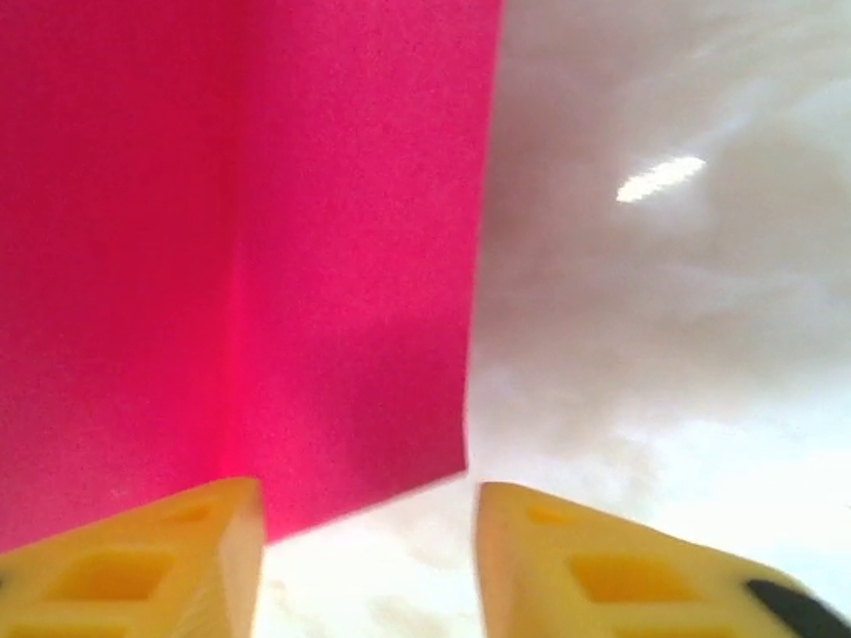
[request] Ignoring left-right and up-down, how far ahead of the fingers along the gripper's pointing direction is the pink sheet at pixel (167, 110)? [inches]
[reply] 2.5 inches
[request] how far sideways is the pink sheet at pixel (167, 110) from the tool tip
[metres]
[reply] Left by 0.041 metres
